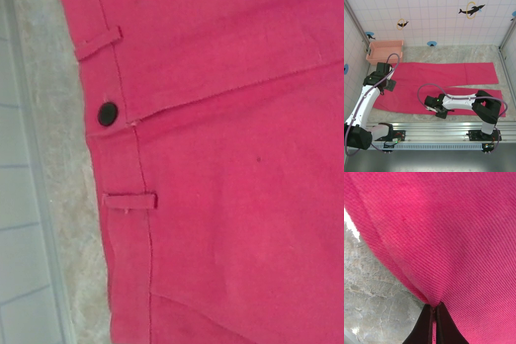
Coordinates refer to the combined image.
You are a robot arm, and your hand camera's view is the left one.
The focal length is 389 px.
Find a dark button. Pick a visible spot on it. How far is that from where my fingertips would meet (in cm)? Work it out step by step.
Where the fingertips would meet: pixel (162, 288), depth ~ 9.6 cm
Dark button: pixel (108, 114), depth ~ 33.8 cm
Forward = object depth - fingertip depth = 33.8 - 9.6 = 24.2 cm
Right of the fingertips ~ -4.3 cm
Down from the fingertips ~ -6.9 cm
Distance = sqrt(forward**2 + right**2 + down**2) = sqrt(24.2**2 + (-4.3)**2 + (-6.9)**2) = 25.5 cm
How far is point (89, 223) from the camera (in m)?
0.35
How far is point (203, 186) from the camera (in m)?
0.30
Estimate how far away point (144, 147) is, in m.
0.32
